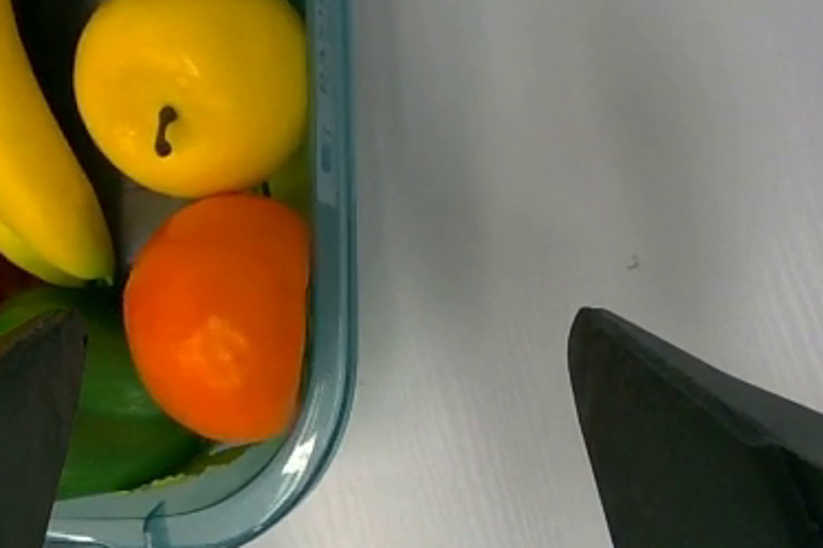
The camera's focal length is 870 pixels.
After flipping this image so top swaps with bottom, is the yellow fruit @ x=188, y=64 on the left or right?
left
Someone directly in front of the camera, looking back at it, wants to face the orange fruit @ x=218, y=285. Should they turn left or right?
right
With a dark bar growing down from the image's top, would the yellow fruit @ x=188, y=64 stay uncovered longer than the orange fruit @ x=218, y=285?
no
